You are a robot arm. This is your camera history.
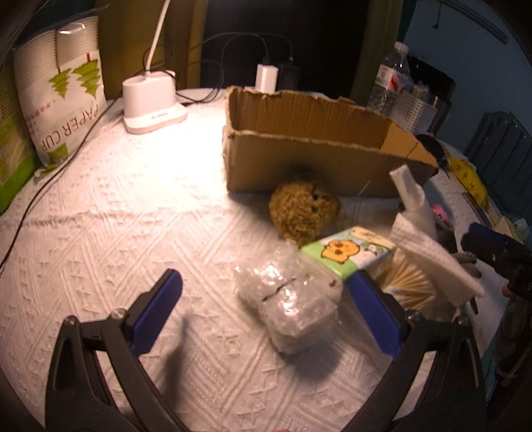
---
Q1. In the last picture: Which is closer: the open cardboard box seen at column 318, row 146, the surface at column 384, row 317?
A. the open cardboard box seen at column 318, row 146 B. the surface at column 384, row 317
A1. B

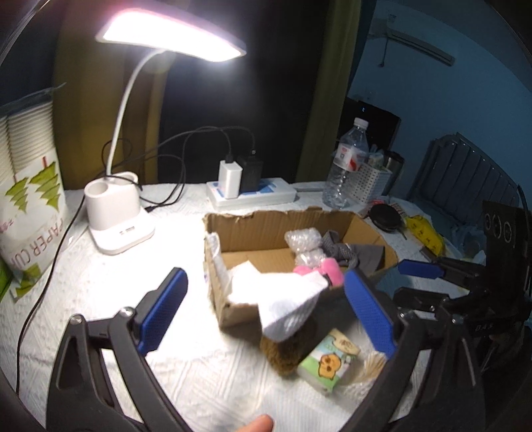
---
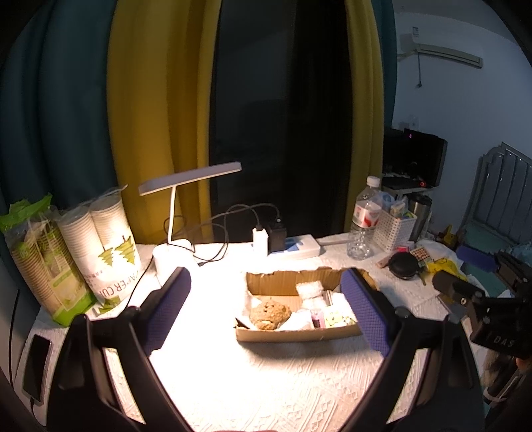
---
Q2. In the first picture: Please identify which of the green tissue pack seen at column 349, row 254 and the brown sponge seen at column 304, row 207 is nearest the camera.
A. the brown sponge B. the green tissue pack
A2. B

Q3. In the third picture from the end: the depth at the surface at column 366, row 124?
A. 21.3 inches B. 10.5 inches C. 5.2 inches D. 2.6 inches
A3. B

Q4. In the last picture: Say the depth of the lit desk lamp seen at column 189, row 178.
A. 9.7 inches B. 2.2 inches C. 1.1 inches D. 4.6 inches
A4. A

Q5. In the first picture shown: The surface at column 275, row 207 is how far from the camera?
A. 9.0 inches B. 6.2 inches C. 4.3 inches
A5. B

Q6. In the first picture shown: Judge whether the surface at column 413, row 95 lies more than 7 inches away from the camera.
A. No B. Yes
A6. B

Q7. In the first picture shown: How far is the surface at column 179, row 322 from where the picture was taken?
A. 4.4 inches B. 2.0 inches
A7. A

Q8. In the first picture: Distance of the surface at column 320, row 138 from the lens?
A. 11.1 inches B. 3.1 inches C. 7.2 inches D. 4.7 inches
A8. A

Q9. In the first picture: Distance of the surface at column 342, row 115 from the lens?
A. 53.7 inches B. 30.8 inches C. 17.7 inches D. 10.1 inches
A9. D

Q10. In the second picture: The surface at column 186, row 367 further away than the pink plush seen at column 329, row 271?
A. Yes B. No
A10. B

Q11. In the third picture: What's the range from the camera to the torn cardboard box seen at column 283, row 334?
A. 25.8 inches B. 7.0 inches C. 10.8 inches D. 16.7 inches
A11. C

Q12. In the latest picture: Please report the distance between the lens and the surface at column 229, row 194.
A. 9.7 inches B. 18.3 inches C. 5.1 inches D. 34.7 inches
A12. D

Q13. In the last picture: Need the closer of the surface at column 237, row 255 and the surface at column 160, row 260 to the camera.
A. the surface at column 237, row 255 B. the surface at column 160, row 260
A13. B

